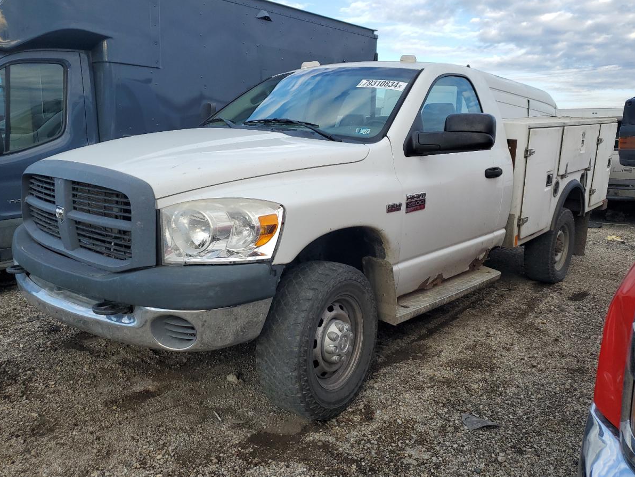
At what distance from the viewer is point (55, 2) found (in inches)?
195

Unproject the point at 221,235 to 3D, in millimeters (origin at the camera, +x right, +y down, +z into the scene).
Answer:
(-427, -15, 2449)

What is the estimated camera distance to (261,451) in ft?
8.87

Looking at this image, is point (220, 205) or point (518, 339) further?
point (518, 339)

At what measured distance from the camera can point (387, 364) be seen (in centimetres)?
367

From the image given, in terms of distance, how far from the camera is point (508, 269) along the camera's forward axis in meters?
6.13

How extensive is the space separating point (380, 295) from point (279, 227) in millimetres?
1103

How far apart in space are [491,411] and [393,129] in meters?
1.74

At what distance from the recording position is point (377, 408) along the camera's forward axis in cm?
311

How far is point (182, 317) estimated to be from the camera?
7.87 ft

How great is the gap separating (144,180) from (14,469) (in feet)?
4.84

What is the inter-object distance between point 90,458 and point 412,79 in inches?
116

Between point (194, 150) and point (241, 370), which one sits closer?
point (194, 150)

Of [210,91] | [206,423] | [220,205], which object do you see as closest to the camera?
[220,205]

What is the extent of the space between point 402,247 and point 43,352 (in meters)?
2.49

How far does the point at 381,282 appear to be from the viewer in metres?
3.38

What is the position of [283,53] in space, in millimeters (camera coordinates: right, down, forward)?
(-443, -2411, 7210)

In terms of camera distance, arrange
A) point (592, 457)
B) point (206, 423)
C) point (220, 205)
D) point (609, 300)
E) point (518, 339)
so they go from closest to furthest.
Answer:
point (592, 457)
point (220, 205)
point (206, 423)
point (518, 339)
point (609, 300)

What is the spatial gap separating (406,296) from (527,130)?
69.8 inches

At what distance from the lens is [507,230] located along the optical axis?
4556 millimetres

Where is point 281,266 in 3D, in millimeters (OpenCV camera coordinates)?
(-170, 132, 2596)

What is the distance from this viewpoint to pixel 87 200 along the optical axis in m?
2.68

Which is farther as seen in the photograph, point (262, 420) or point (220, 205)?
point (262, 420)
